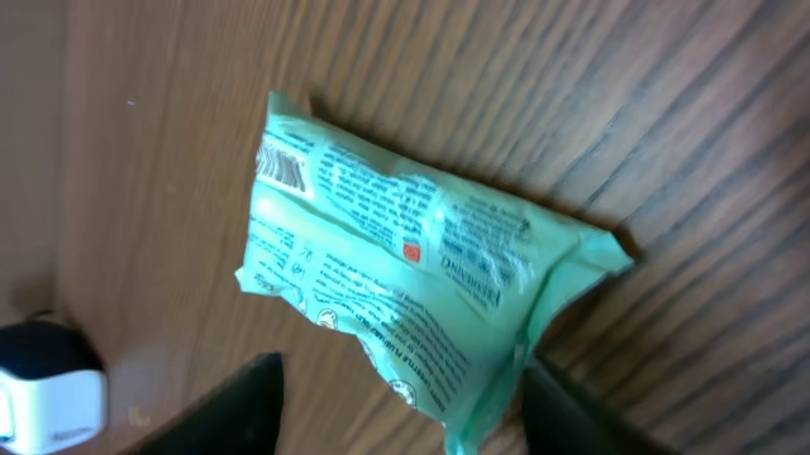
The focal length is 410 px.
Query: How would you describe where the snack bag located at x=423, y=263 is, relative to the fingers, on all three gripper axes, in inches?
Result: Right by 0.2 in, up by 0.5 in and forward by 1.1 in
